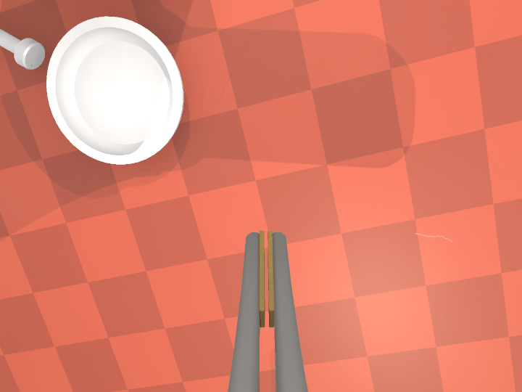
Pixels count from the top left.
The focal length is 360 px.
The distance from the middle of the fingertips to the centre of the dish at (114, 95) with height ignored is 0.08m.
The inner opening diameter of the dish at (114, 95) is 0.05m.
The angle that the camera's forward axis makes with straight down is 15°.
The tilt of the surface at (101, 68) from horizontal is 0°.
